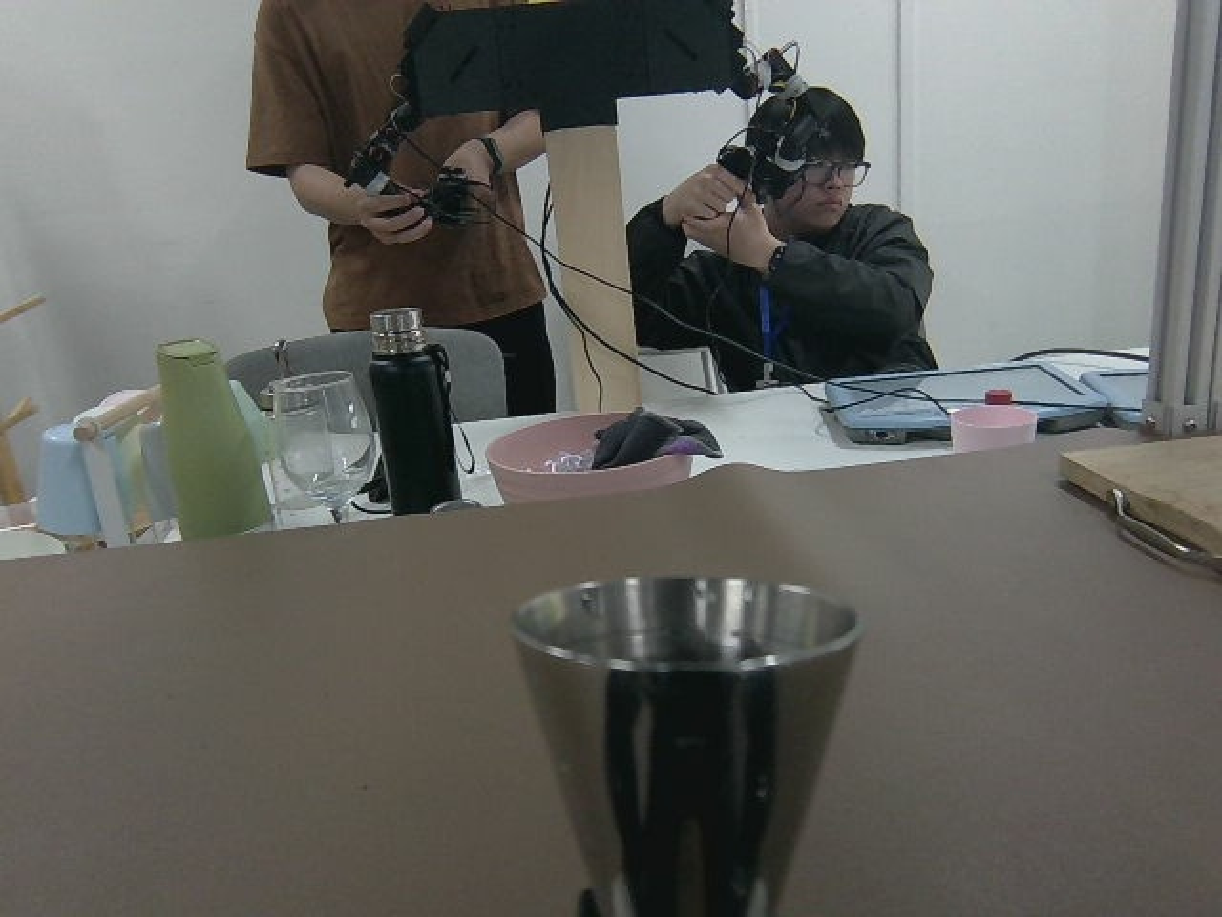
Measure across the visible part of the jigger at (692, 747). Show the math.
True size ≈ 5.0 cm
Opposite edges: (548, 747), (823, 747)
Size in the image = 823 - 548 = 275 px
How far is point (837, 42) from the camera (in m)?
2.464
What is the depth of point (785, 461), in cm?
103.1
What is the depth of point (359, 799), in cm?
34.8
